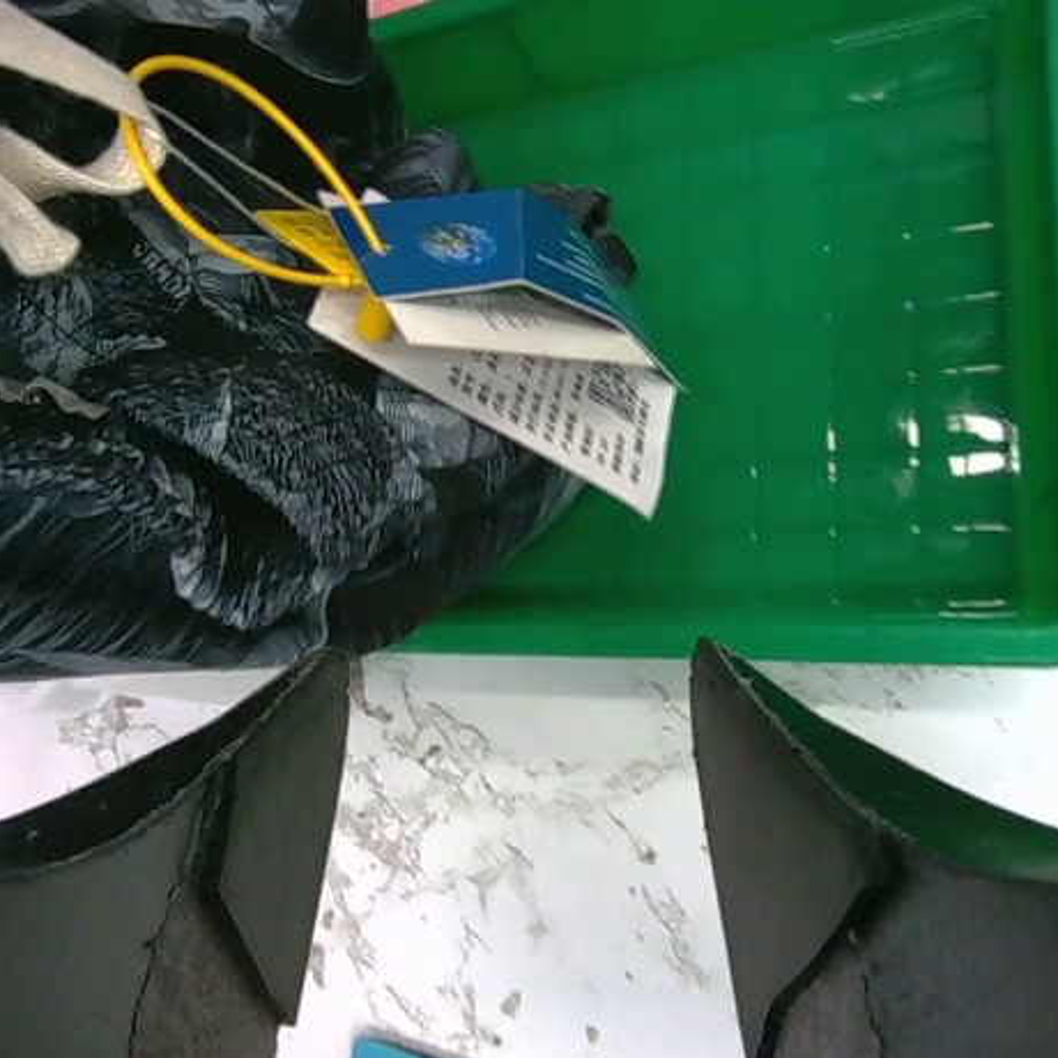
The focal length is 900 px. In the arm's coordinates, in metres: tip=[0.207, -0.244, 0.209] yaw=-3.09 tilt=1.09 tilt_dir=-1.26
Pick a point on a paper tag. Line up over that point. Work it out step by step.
Paper tag: at (511, 396)
Going straight down, the gripper lands at: (771, 678)
Offset right in the picture ≈ -0.030 m
Offset up in the picture ≈ 0.068 m
Picture right, in the arm's axes = (cos(yaw), sin(yaw)) = (cos(-3.09), sin(-3.09)) = (-0.999, -0.052)
Picture up, in the arm's axes = (-sin(yaw), cos(yaw)) = (0.052, -0.999)
Move = offset right × picture right + offset up × picture up = -0.030 × (-0.999, -0.052) + 0.068 × (0.052, -0.999) = (0.034, -0.066) m
New position = tip + move = (0.207, -0.244) + (0.034, -0.066) = (0.241, -0.310) m
Distance to move = √(0.034² + (-0.066)²) = 0.074 m
Already lined up (within 0.02 m)? 0.074 ≥ 0.02, so no
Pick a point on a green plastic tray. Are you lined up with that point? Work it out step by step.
Green plastic tray: at (849, 182)
Going straight down, the gripper lands at: (771, 678)
Offset right in the picture ≈ 0.038 m
Offset up in the picture ≈ 0.179 m
Picture right, in the arm's axes = (cos(yaw), sin(yaw)) = (cos(-3.09), sin(-3.09)) = (-0.999, -0.052)
Picture up, in the arm's axes = (-sin(yaw), cos(yaw)) = (0.052, -0.999)
Move = offset right × picture right + offset up × picture up = 0.038 × (-0.999, -0.052) + 0.179 × (0.052, -0.999) = (-0.029, -0.181) m
New position = tip + move = (0.207, -0.244) + (-0.029, -0.181) = (0.178, -0.425) m
Distance to move = √((-0.029)² + (-0.181)²) = 0.183 m
Lined up (within 0.02 m)? 0.183 ≥ 0.02, so no
